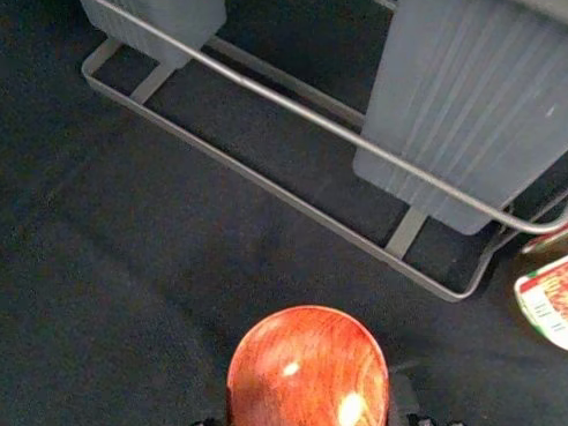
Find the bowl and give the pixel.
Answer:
(308, 391)

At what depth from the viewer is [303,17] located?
0.289m

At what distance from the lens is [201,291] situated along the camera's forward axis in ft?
0.725

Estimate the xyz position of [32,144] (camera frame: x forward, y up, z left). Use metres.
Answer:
(0.251, 0.038, 0.140)

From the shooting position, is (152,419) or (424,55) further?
(152,419)

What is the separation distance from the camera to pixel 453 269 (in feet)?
0.744

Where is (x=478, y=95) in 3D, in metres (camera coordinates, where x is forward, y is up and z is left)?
(0.126, 0.032, -0.053)

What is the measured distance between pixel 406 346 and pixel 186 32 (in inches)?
6.93

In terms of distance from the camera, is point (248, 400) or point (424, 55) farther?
point (248, 400)

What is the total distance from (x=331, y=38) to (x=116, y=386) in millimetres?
229

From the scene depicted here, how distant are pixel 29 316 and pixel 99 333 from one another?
36mm

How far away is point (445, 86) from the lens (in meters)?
0.130

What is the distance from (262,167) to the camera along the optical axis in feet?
0.814

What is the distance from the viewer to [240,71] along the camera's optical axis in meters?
0.273

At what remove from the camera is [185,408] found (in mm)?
202

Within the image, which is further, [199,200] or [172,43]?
[199,200]

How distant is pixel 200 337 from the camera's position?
0.213 meters

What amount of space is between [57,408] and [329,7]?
27.2cm
